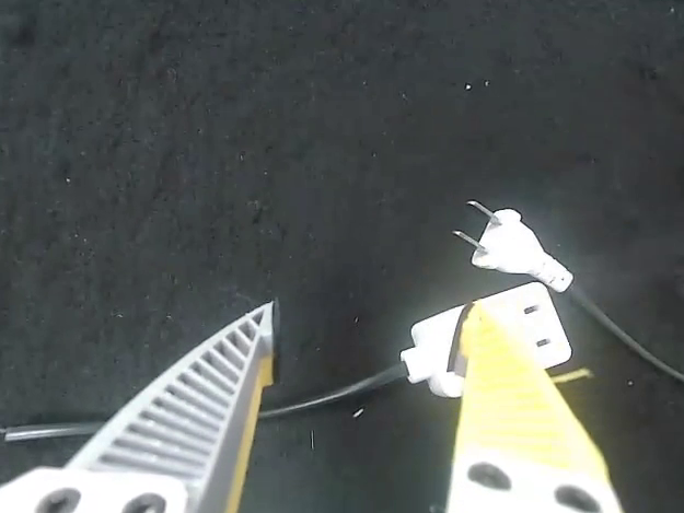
- Give me the range from the camera to the plug near <506, 244>.
- roughly 191 millimeters
- How much distance separates the camera from point <404, 453>?
- roughly 174 millimeters
- Say how far the plug near <506, 244> is from point <96, 269>.
- roughly 148 millimeters
- Which of point <432, 220> or point <96, 269> is the shorter distance from the camera?
- point <96, 269>
- What's the z-distance of point <132, 242> from the camera?
- roughly 174 millimeters
- From this vantage point, how far off is point <384, 78>?
- roughly 208 millimeters
- how about point <312, 240>, is it farther than 120 millimeters from the camera
- yes
- How far does point <324, 416> lie from the point of view of this shot?
- roughly 172 millimeters
